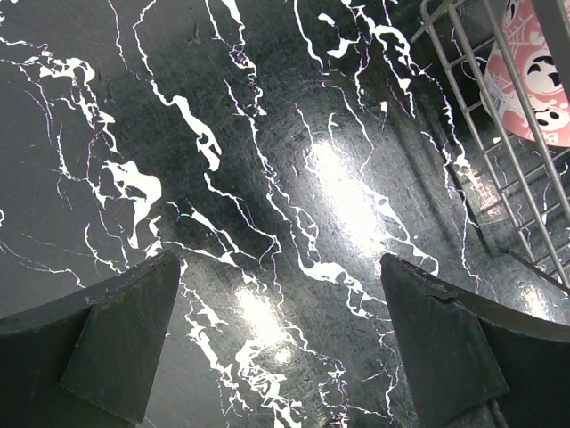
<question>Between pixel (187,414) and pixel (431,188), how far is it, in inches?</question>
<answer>9.6 inches</answer>
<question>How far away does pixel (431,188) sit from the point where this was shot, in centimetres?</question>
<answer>25.1 centimetres</answer>
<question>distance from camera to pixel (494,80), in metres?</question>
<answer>0.202 metres</answer>
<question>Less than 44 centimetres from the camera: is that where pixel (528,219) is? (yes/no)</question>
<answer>yes</answer>
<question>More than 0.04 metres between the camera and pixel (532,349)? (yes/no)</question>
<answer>yes</answer>
